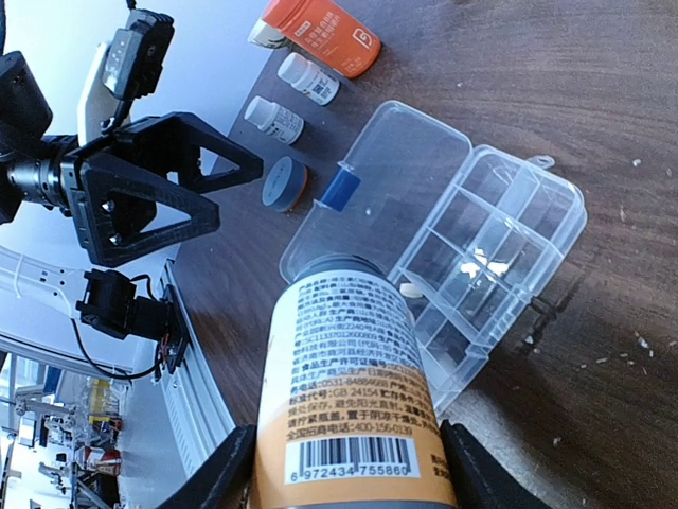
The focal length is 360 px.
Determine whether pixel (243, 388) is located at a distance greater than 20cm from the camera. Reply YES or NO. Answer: YES
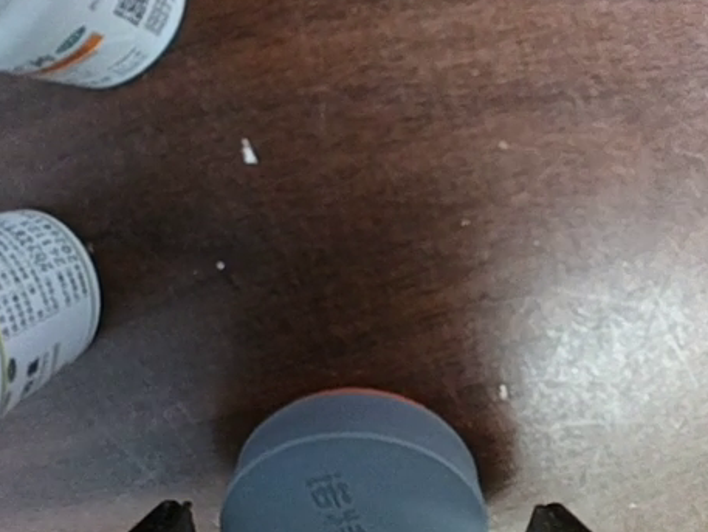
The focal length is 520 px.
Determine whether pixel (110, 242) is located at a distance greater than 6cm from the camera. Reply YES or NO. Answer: YES
